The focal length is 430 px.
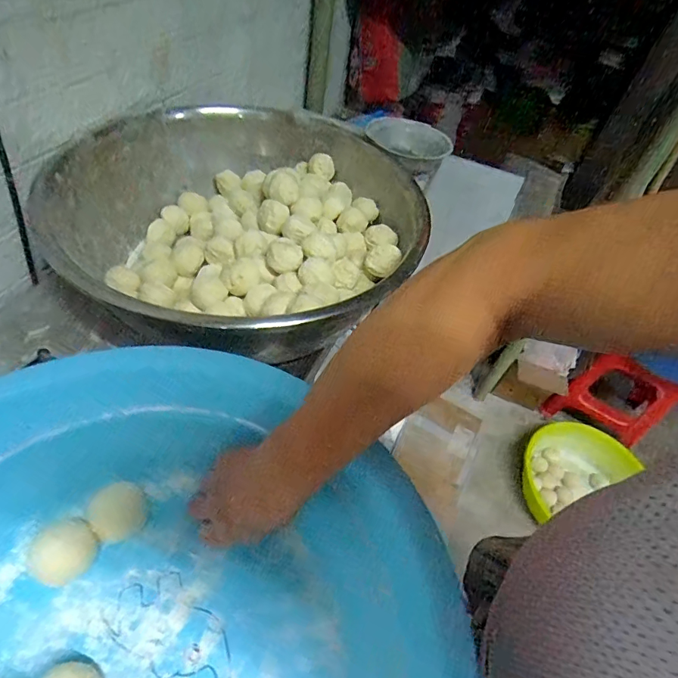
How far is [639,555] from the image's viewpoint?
0.266 m

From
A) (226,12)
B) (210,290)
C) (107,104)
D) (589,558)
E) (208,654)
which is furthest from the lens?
(226,12)

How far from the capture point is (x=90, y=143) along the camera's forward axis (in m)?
0.667

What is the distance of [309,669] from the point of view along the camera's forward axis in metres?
0.422

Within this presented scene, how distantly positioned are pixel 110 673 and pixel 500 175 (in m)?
1.340

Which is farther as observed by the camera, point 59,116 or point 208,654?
point 59,116

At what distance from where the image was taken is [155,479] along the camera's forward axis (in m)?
0.509

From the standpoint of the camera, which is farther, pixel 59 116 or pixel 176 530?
pixel 59 116

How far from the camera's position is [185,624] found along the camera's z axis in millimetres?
438

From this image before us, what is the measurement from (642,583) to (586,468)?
1.751 m

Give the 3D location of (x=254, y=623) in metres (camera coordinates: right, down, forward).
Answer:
(-0.087, 0.293, 0.443)

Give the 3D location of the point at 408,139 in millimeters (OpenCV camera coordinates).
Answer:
(190, -548, 1181)

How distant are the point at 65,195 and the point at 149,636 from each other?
1.919ft

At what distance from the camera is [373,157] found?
805mm

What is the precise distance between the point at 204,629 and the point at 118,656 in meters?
0.080

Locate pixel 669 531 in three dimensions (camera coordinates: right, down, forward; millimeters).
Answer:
(194, 113, 253)

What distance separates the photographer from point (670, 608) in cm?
23.5

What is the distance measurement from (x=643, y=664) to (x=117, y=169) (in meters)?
0.864

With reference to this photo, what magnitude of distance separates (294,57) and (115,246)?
70.9 cm

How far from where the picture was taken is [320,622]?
0.440m

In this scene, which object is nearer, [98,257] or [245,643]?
[245,643]

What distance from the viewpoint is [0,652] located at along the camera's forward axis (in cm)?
40.4

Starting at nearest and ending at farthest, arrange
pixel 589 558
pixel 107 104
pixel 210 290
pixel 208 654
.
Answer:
pixel 589 558
pixel 208 654
pixel 210 290
pixel 107 104
